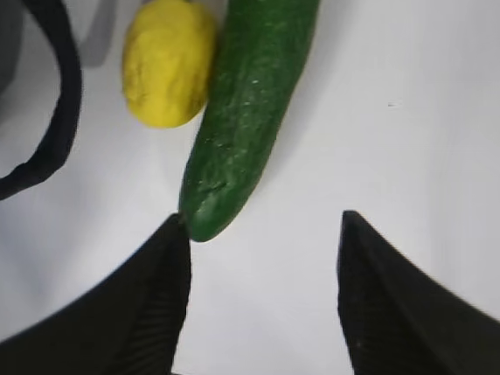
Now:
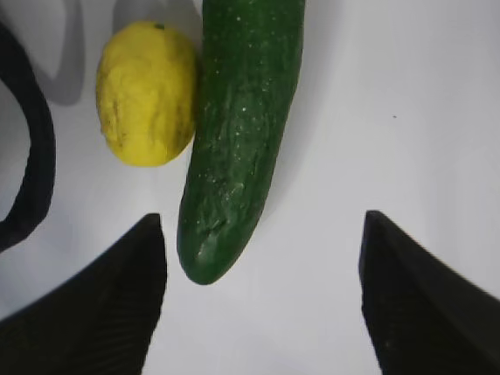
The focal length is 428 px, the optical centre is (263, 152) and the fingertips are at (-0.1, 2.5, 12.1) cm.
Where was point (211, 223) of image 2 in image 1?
[213, 183]
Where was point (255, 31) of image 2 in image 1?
[274, 12]
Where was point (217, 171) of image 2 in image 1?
[223, 137]
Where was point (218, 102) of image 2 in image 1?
[233, 73]
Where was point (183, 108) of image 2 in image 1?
[199, 77]
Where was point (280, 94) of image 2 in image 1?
[289, 72]
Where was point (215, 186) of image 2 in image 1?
[220, 150]
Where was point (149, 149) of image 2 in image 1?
[165, 111]
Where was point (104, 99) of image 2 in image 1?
[129, 61]
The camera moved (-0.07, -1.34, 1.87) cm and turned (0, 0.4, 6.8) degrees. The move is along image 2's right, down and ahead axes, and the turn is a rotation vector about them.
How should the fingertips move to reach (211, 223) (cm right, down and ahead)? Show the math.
In image 1: (213, 183)
Lens distortion: small
Corrected for the turn = (213, 183) rotated by (0, -0.4, -6.8) degrees = (214, 189)
Disparity in y = 189 - 223 = -34 px
Pixels from centre = 189 - 152 = 37 px
Depth = (focal length * move down - pixels from centre * move ahead) / disparity = (428 * (-1.34) - 37 * 1.87) / (-34) = (-573.52 - 69.19) / (-34) = -642.71 / (-34) = 18.9 cm
Right of the camera = (x - centre x) * depth / focal length = (211 - 263) * 18.9 / 428 = -2.3 cm
Down from the camera = (y - centre y) * depth / focal length = (223 - 152) * 18.9 / 428 = 3.1 cm
Offset = (right, down, depth) - fingertips = (-2.3, 3.1, 18.9) - (-0.1, 2.5, 12.1) = (-2.2, 0.6, 6.8) cm
If I closed now, would that point be between the fingertips? no
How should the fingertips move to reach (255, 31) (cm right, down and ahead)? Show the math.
In image 1: (274, 12)
Lens distortion: small
Corrected for the turn = (274, 12) rotated by (0, -0.4, -6.8) degrees = (254, 12)
Disparity in y = 12 - 31 = -19 px
Pixels from centre = 12 - 152 = -140 px
Depth = (focal length * move down - pixels from centre * move ahead) / disparity = (428 * (-1.34) - (-140) * 1.87) / (-19) = (-573.52 - (-261.8)) / (-19) = -311.72 / (-19) = 16.4 cm
Right of the camera = (x - centre x) * depth / focal length = (255 - 263) * 16.4 / 428 = -0.3 cm
Down from the camera = (y - centre y) * depth / focal length = (31 - 152) * 16.4 / 428 = -4.6 cm
Offset = (right, down, depth) - fingertips = (-0.3, -4.6, 16.4) - (-0.1, 2.5, 12.1) = (-0.2, -7.1, 4.3) cm
If I closed now, would that point be between the fingertips? no
